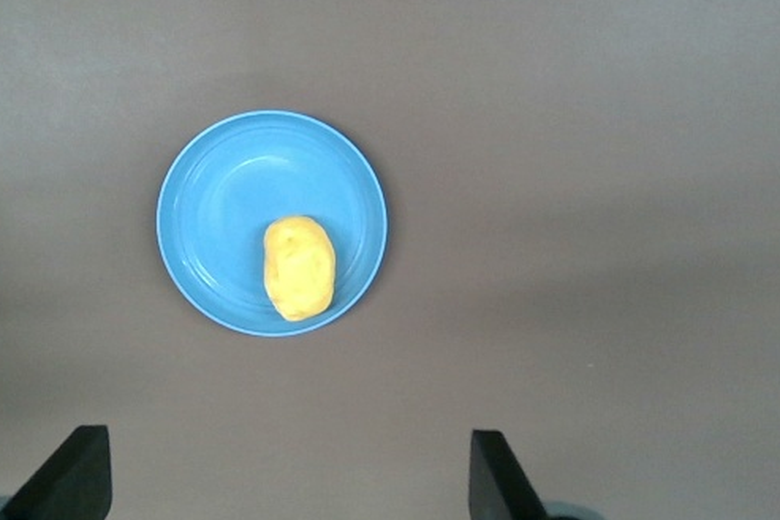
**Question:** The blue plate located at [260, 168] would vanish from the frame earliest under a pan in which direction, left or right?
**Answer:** right

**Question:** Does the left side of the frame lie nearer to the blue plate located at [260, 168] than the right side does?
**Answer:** yes

